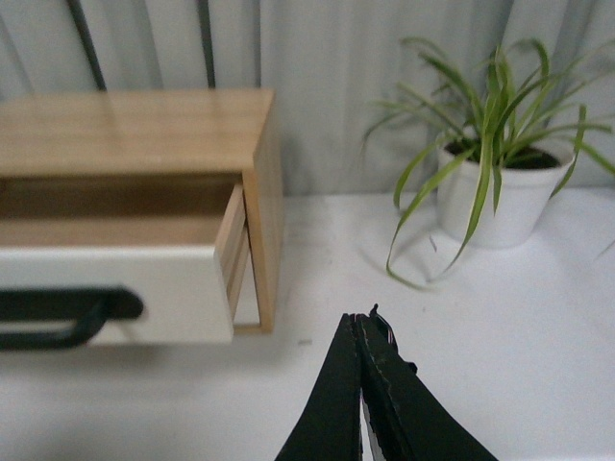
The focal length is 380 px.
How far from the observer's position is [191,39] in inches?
20.57

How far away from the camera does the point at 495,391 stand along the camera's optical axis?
0.367 meters

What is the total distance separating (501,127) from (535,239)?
183 millimetres

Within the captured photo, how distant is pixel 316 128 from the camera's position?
0.618 m

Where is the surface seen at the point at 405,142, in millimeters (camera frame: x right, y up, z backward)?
(162, 153, -632)

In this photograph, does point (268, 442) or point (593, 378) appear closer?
point (268, 442)

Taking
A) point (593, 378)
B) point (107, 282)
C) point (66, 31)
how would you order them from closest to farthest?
point (107, 282) → point (593, 378) → point (66, 31)

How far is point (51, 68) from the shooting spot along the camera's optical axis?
0.536m

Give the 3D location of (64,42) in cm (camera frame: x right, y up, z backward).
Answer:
(-33.4, 26.4, -52.0)

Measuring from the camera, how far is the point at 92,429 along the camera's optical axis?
33.9 cm

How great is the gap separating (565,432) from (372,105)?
0.476 meters

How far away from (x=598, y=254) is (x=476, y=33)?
361 millimetres

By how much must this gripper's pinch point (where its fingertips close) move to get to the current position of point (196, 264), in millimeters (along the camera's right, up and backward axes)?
(-73, 5, -123)

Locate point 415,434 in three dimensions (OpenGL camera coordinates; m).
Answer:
(0.018, -0.033, -0.062)

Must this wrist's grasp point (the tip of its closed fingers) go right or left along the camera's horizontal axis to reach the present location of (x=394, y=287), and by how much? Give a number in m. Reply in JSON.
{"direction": "right", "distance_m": 0.103}

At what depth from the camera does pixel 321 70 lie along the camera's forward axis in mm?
566

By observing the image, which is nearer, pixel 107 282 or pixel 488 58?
pixel 107 282

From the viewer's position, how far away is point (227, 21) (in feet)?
1.693

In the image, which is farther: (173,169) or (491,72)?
(491,72)

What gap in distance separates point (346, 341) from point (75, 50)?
623 mm

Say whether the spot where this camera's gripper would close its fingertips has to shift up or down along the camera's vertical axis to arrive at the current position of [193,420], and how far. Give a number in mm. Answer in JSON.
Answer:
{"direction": "down", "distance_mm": 145}

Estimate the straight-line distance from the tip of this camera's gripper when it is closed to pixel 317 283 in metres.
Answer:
0.401

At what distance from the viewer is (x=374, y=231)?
0.593 metres

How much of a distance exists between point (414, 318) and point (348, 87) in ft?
1.165

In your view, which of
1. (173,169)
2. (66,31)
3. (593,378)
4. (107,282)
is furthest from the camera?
(66,31)

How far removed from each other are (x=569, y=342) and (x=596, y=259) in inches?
7.15

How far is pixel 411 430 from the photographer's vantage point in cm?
6.3
